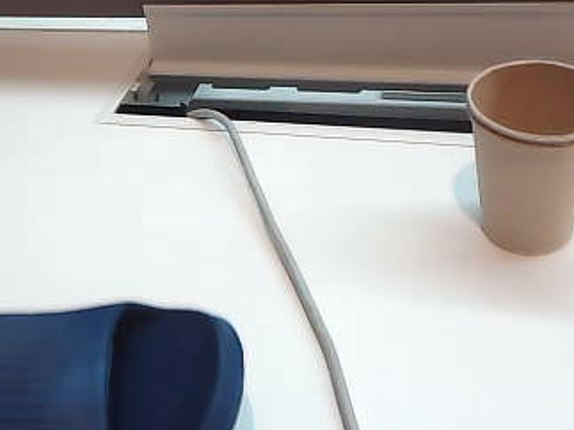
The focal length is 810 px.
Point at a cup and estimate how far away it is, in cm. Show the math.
Position in the image: (539, 111)
Endpoints: (540, 61), (540, 253)
Size in pixels = 253 - 61 = 192 px
True size ≈ 11.5 cm
Distance from the camera = focal length · true size / size in pixels = 810 · 11.5 / 192 = 48.5 cm
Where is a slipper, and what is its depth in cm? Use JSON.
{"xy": [61, 429], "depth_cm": 34.4}
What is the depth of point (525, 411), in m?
0.41
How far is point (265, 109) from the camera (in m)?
0.68
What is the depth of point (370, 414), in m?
0.43
